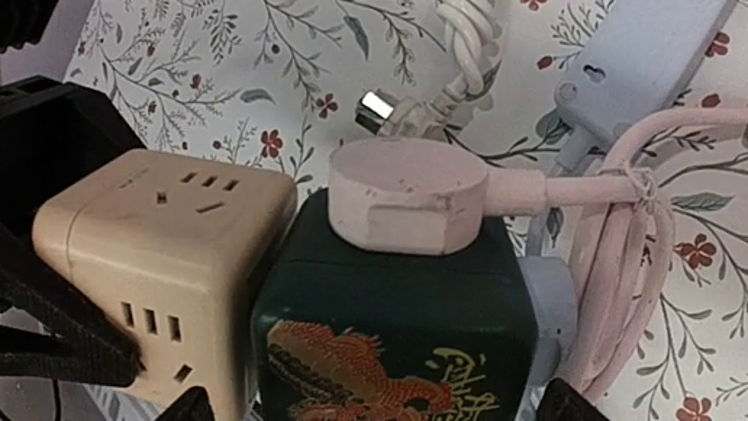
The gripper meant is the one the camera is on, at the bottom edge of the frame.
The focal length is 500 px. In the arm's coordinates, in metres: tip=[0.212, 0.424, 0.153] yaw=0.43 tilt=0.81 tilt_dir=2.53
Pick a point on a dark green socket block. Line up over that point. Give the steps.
Dark green socket block: pixel (393, 356)
Going straight down, the gripper lands at: (374, 413)
Error right in the image ≈ 0.008 m
Error up in the image ≈ 0.014 m
Image right, in the arm's axes = (cos(yaw), sin(yaw)) = (cos(0.43), sin(0.43)) = (0.909, 0.417)
Image up, in the arm's axes = (-sin(yaw), cos(yaw)) = (-0.417, 0.909)
Move = error right * image right + error up * image up = 0.008 * (0.909, 0.417) + 0.014 * (-0.417, 0.909) = (0.001, 0.016) m
Goal = tip + move = (0.212, 0.424) + (0.001, 0.016) = (0.213, 0.440) m
Length of the move = sqrt(0.001^2 + 0.016^2) = 0.016 m
Lined up before the move (within 0.02 m)? 0.016 < 0.02, so yes
